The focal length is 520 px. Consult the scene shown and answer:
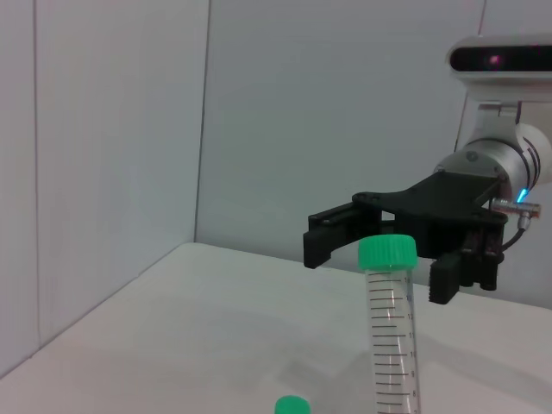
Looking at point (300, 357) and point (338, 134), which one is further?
point (338, 134)

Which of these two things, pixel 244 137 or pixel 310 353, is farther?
pixel 244 137

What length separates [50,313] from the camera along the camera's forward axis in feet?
1.75

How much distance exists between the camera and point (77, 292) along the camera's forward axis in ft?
1.88

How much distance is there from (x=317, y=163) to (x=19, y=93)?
0.46 meters

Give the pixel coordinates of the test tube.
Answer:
[392, 337]

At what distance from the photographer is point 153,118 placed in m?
0.66

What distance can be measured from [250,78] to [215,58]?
6.2 centimetres

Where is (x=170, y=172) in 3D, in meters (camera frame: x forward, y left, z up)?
(0.742, 0.141, 0.053)

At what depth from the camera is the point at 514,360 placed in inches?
24.28

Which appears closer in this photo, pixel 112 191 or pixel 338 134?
pixel 112 191

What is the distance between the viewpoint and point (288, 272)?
2.608ft

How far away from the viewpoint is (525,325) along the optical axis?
0.71m

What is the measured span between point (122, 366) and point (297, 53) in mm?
487

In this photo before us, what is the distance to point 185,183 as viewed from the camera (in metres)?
0.80

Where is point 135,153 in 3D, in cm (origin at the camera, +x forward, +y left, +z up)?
(63.9, 16.3, 6.8)

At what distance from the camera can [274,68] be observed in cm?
77.6

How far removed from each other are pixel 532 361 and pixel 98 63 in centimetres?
58.4
